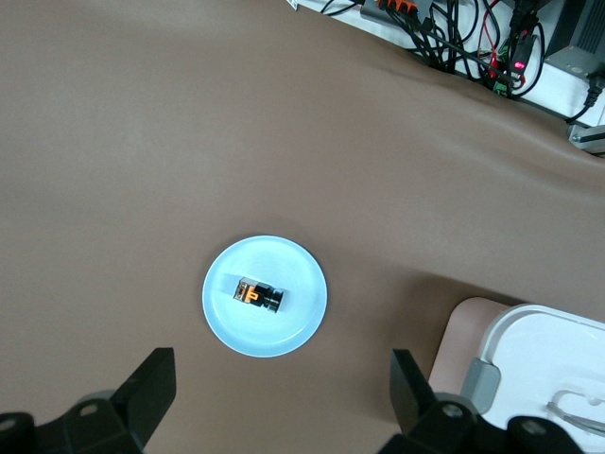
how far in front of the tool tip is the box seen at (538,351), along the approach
27.8 centimetres
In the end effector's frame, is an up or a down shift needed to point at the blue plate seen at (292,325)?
Down
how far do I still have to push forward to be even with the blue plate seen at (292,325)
39.7 centimetres
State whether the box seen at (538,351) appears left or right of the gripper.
Right
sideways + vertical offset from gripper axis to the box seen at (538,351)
Right 29.9 centimetres, down 11.2 centimetres
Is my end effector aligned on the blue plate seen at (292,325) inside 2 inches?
No
